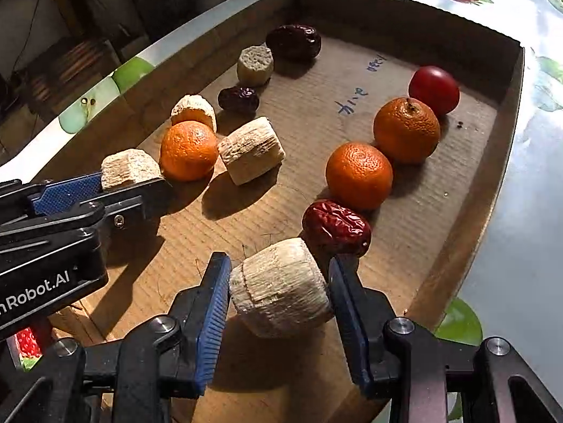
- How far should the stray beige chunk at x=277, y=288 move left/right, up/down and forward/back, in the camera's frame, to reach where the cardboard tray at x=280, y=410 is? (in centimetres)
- 0.1 centimeters to the right, 5.6 centimeters down and 0.0 centimeters forward
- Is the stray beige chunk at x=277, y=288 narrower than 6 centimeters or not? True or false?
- True
